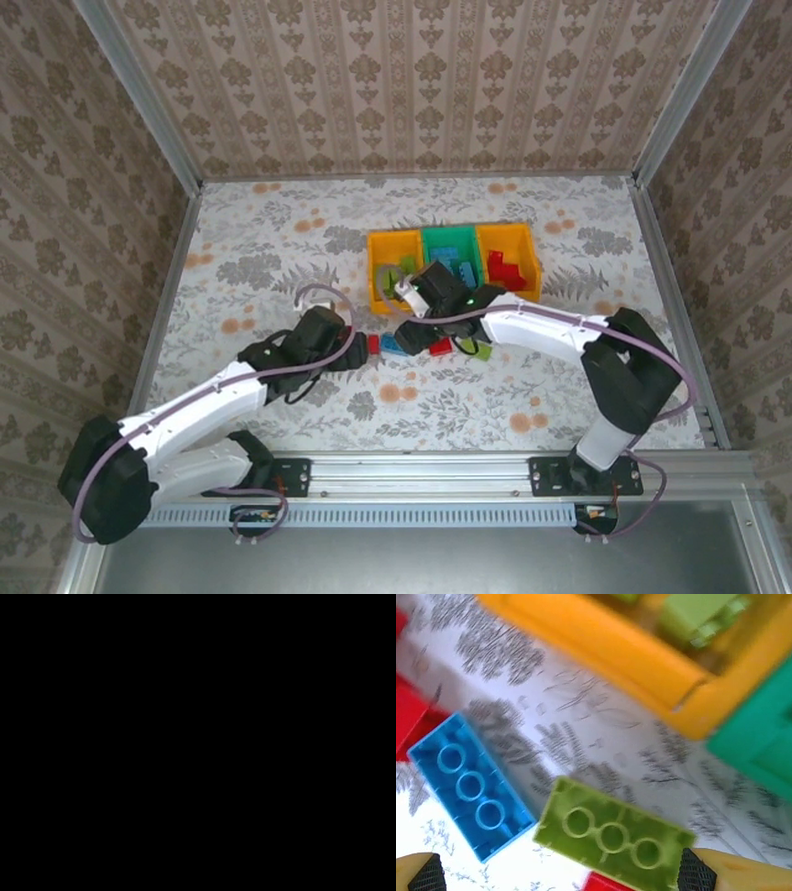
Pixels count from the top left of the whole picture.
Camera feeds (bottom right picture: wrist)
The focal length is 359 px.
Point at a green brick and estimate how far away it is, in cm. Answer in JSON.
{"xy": [614, 836], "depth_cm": 15.6}
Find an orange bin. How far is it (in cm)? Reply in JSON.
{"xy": [582, 625], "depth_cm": 14.7}
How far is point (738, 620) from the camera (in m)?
0.168
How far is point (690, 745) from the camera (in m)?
0.174
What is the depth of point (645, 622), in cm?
17.8
